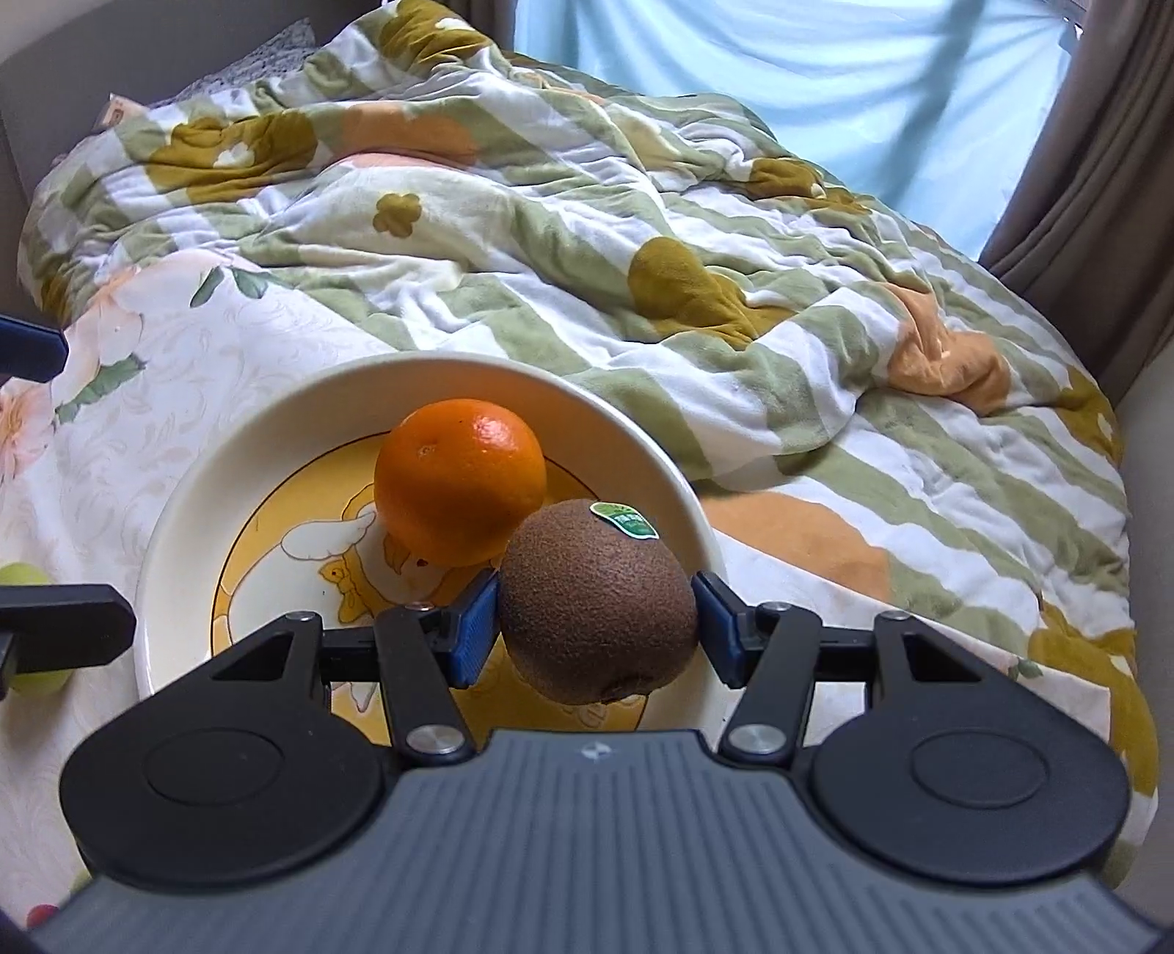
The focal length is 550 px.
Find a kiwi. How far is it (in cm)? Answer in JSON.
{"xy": [596, 607], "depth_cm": 11.1}
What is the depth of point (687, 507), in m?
0.176
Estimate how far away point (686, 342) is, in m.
0.476
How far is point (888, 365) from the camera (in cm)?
54.1
